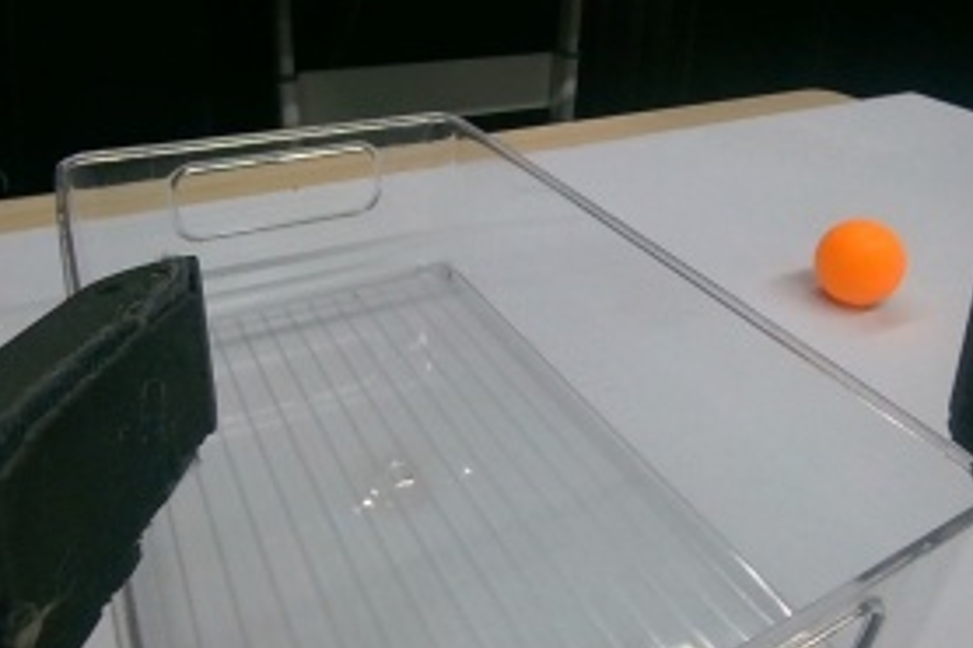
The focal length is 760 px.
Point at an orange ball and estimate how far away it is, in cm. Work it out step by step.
Pixel: (862, 250)
Edges: (817, 264), (904, 264)
Size in pixels = 904 - 817 = 87 px
Physical size ≈ 3.9 cm
Depth = focal length · physical size / size in pixels = 760 · 3.9 / 87 = 34.1 cm
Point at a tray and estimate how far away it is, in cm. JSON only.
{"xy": [537, 460], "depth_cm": 26.3}
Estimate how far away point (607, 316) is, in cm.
26.8
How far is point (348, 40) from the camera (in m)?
1.873
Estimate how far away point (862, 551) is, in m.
0.188
